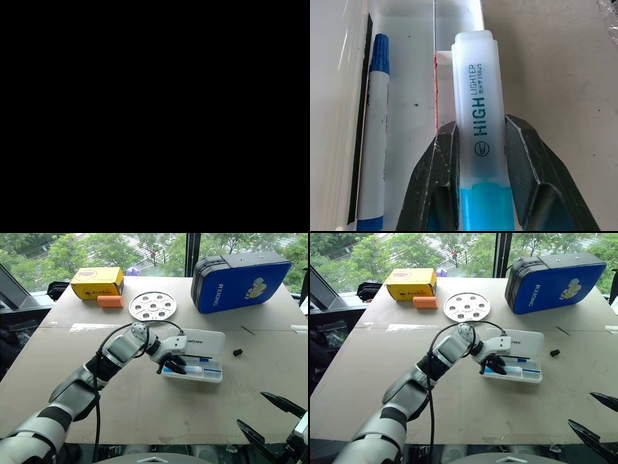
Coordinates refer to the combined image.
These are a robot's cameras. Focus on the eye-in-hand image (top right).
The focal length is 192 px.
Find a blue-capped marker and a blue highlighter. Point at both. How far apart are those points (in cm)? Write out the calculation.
Blue-capped marker: at (375, 135), depth ≈ 10.7 cm
Blue highlighter: at (475, 96), depth ≈ 9.8 cm
Difference across the image ≈ 6.0 cm
Depth difference = 10.7 - 9.8 = 0.9 cm
Total distance = √(difference across the image² + depth difference²) = √(6.0² + 0.9²) = 6.1 cm
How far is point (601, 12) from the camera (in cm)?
17.3
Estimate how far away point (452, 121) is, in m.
0.105
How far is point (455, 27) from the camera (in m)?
0.145
